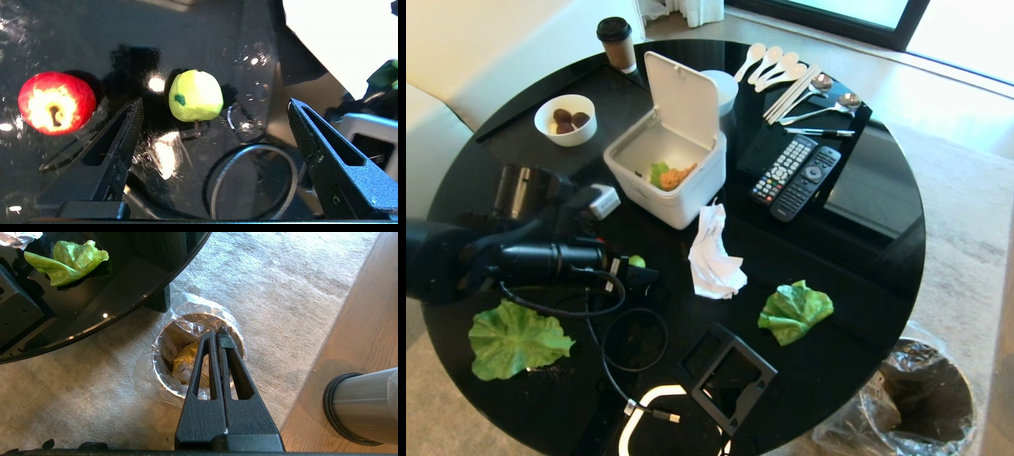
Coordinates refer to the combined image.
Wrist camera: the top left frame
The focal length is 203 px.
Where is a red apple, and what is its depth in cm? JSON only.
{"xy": [57, 102], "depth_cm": 10.1}
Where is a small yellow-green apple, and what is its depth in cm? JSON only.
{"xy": [196, 95], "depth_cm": 11.8}
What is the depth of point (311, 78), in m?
0.180
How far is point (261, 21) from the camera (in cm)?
15.4
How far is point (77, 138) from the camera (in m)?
0.136
